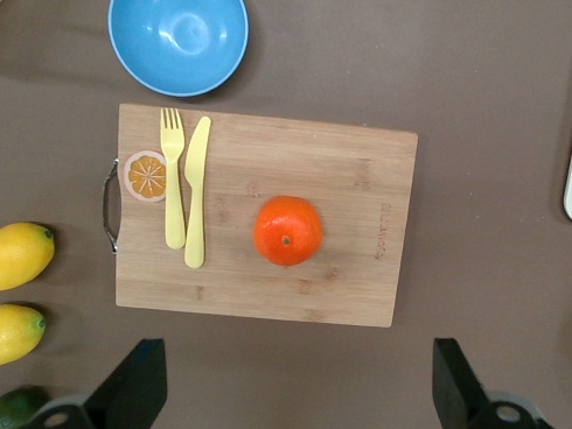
Query: how far ahead of the gripper tips is the wooden cutting board near <353, 169> along its axis
(in cm) Leave out the unit.
Result: 35.7
Query: From the wrist camera view, is the wooden cutting board near <353, 169> on the gripper's left side? Return a boolean.
Result: False
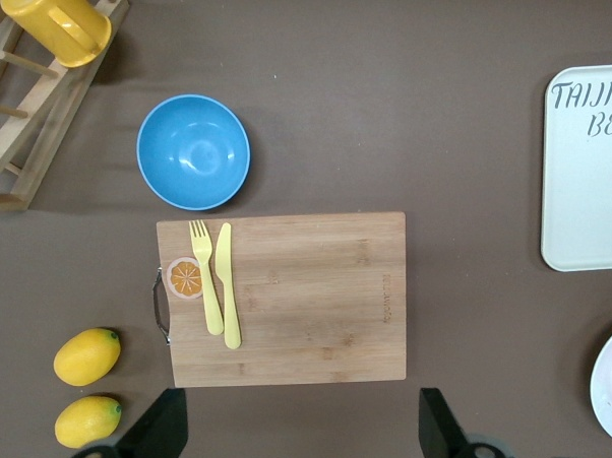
Query: how far ahead of the gripper tips is the wooden cutting board near <319, 279> along its axis
(in cm) Leave out the unit.
Result: 37.3
Query: From the wrist camera view, is the orange-slice sticker near <184, 276> on the gripper's left side? Return a boolean.
Result: True
